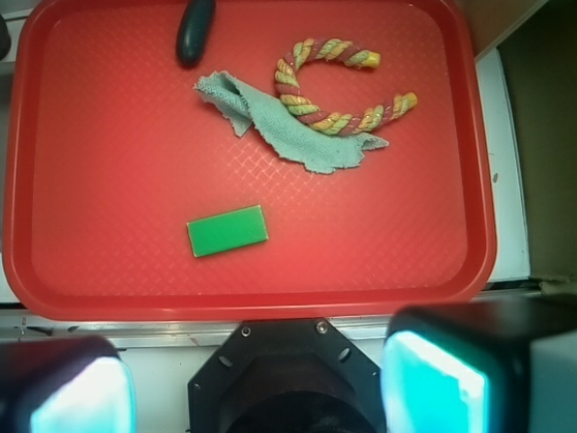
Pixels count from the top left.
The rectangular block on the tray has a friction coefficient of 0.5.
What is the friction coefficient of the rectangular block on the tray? It is 0.5
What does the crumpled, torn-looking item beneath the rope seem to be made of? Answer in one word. Fabric
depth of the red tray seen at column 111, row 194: 263 millimetres.
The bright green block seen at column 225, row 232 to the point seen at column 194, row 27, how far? 167 millimetres.
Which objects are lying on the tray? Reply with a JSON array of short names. ["block", "cloth", "twisted rope", "dark elongated object"]
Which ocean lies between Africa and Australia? The Indian Ocean lies between Africa and Australia.
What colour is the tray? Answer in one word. Red
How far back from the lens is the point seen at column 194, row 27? 266 millimetres.
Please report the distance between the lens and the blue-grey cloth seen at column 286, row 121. 265 millimetres.
